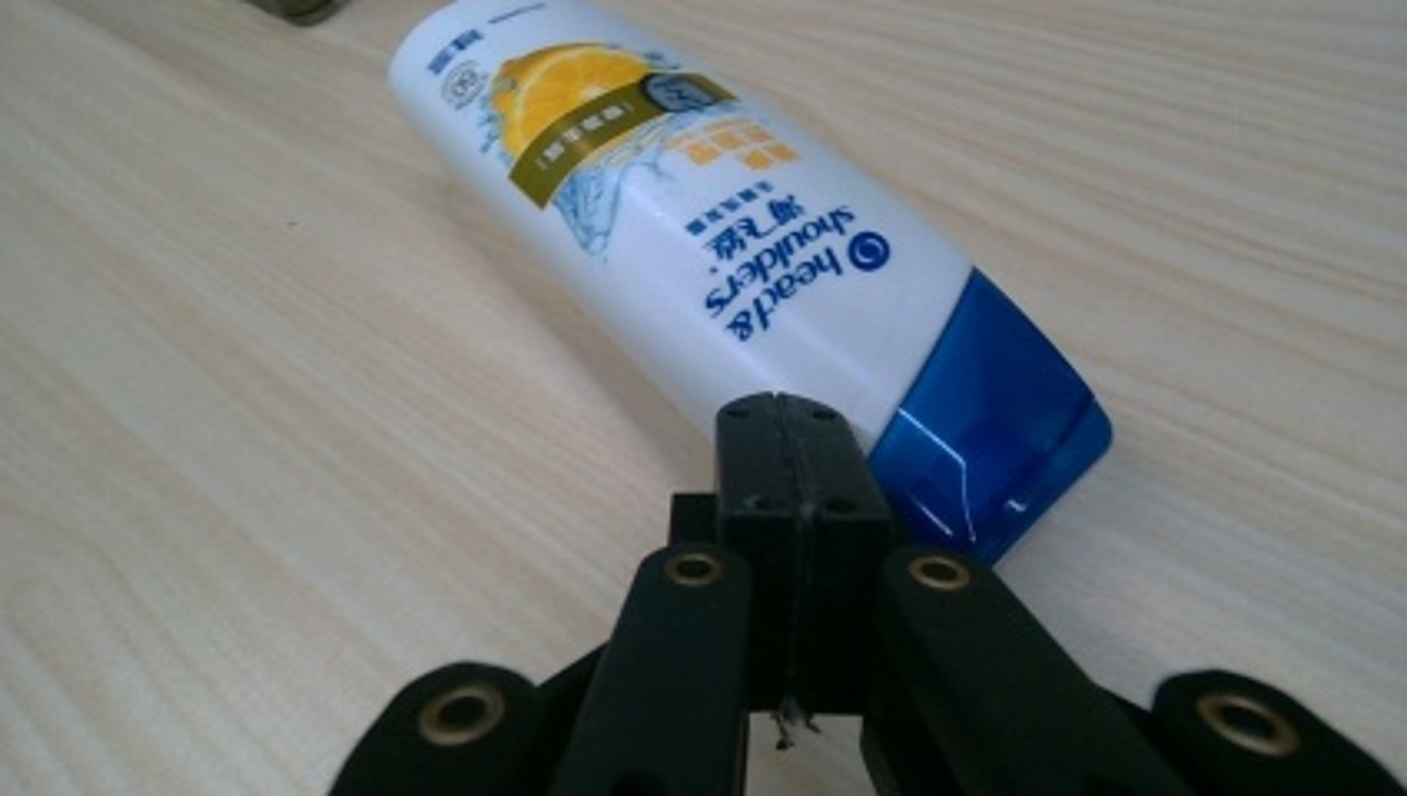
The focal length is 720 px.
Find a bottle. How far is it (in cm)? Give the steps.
Pixel: (748, 263)
Endpoints: (638, 361), (840, 159)
Span in the image = sqrt((840 - 638)^2 + (361 - 159)^2) = 286 px
Real span ≈ 5.3 cm
Depth = focal length * real span / span in the image = 720 * 5.3 / 286 = 13.3 cm
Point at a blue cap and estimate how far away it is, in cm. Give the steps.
Pixel: (1000, 432)
Endpoints: (919, 376), (1048, 505)
Span in the image = sqrt((1048 - 919)^2 + (505 - 376)^2) = 182 px
Real span ≈ 2.5 cm
Depth = focal length * real span / span in the image = 720 * 2.5 / 182 = 9.9 cm
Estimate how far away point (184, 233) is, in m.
0.193
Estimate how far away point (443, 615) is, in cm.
13.3
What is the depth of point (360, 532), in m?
0.143
